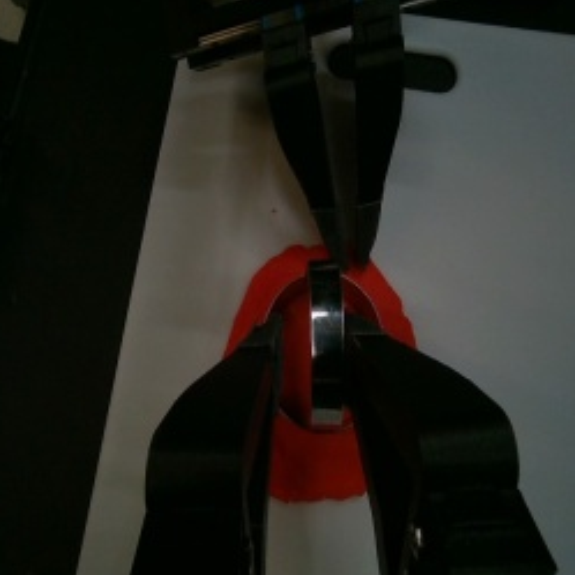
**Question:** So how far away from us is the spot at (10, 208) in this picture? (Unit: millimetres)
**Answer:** Roughly 213 mm from the viewpoint.

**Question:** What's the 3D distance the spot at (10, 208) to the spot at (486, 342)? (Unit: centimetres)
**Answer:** Roughly 27.7 cm in a straight line.

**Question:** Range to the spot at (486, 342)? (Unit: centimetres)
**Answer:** Looks like 19.2 cm.

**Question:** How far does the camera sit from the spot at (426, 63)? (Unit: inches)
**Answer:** Depth: 9.2 in.

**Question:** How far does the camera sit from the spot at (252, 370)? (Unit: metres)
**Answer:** The spot at (252, 370) sits about 0.098 m away.

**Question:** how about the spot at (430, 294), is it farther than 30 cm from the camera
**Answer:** No.

